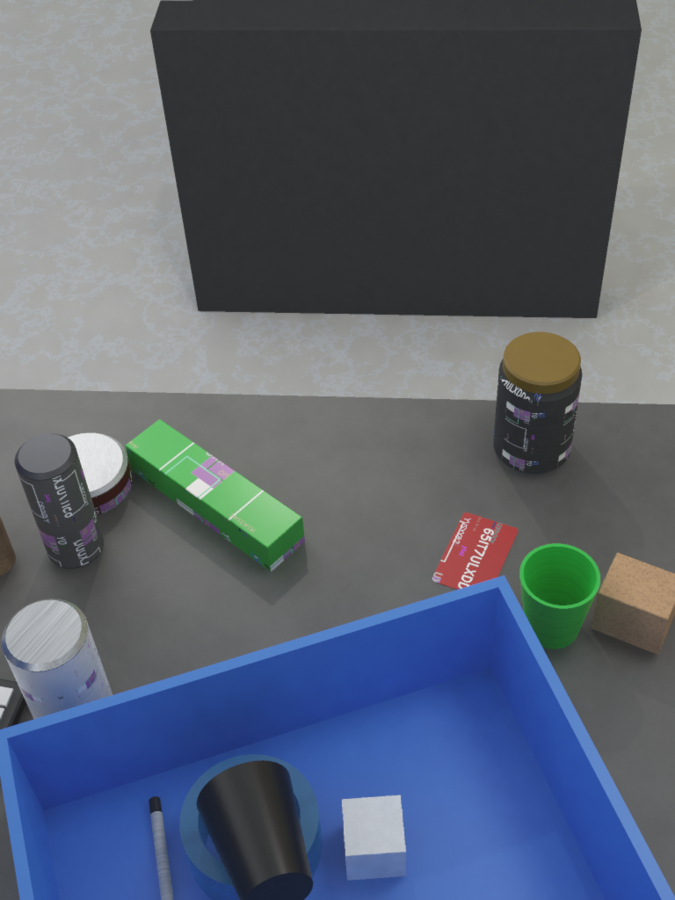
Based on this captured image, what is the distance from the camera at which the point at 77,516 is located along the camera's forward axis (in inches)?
42.19

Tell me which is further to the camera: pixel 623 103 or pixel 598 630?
pixel 623 103

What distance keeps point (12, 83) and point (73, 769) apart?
9.228ft

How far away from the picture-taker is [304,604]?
108.4 centimetres

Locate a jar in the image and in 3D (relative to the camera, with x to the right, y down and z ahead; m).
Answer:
(537, 402), at (0.180, -0.043, 1.093)

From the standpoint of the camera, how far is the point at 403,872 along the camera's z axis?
907 mm

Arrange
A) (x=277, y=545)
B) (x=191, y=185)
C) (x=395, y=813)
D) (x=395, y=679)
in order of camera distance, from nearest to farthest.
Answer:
(x=395, y=813) → (x=395, y=679) → (x=277, y=545) → (x=191, y=185)

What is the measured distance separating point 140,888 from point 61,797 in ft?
0.32

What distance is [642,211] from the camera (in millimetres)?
2858

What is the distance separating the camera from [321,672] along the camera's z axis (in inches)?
37.31

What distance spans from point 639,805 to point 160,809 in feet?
1.23

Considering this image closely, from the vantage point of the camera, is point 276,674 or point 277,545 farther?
point 277,545

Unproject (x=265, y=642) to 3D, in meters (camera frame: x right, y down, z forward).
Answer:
(-0.062, 0.168, 1.059)

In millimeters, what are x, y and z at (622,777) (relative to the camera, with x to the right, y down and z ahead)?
(226, 259, 961)

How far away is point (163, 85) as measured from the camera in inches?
89.20

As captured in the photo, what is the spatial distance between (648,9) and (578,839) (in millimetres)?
3073

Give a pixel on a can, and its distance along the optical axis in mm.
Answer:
(54, 657), 914 mm

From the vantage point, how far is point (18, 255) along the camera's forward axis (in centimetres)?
284.8

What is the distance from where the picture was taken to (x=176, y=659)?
105.1 cm
